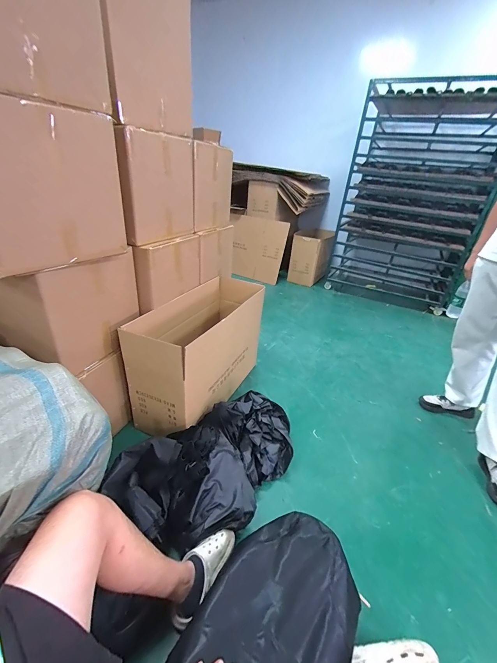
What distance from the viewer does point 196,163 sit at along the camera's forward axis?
126.6 cm

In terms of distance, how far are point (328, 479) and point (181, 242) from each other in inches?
47.29

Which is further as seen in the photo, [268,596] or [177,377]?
[177,377]

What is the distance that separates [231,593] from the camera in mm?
657

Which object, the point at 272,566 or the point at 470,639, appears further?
the point at 470,639

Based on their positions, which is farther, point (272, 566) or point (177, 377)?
point (177, 377)

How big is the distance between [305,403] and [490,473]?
32.49 inches

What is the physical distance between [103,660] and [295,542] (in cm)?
42.6

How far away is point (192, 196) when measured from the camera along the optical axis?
53.70 inches

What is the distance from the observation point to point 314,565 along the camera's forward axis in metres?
0.670

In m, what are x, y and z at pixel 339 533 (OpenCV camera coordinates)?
(0.322, 0.712, 1.019)

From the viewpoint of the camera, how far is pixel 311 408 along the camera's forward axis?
157.4 centimetres

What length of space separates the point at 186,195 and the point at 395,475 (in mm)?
1535

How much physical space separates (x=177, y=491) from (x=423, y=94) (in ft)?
9.421

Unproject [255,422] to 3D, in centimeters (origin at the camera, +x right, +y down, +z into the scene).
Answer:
(2.9, 38.7, 123.5)

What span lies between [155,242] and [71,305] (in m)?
0.410

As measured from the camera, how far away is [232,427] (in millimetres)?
1177

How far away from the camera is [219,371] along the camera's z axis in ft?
4.371

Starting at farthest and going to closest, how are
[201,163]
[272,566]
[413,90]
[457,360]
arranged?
[413,90] → [457,360] → [201,163] → [272,566]

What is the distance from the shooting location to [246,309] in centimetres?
138.0

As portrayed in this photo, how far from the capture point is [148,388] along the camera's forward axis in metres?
1.187

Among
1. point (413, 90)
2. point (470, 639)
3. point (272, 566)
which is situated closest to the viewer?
point (272, 566)

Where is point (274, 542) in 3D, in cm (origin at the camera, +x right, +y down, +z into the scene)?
(6.5, 52.7, 72.2)
